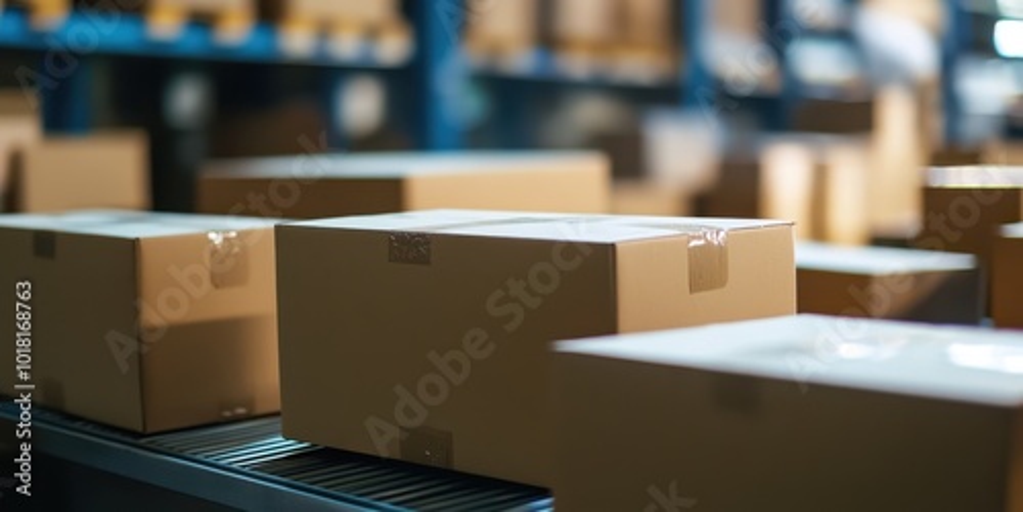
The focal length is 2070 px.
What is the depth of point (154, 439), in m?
2.177
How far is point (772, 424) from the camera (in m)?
1.594
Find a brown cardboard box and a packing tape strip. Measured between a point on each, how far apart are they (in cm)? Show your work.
Brown cardboard box: pixel (490, 318), depth ≈ 190.3 cm
Packing tape strip: pixel (708, 259), depth ≈ 192.3 cm
Offset in the image plane ≈ 21.1 cm
Depth offset = 192.3 - 190.3 = 2.0 cm
Distance = √(offset in the image plane² + depth offset²) = √(21.1² + 2.0²) = 21.2 cm
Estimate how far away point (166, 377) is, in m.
2.201
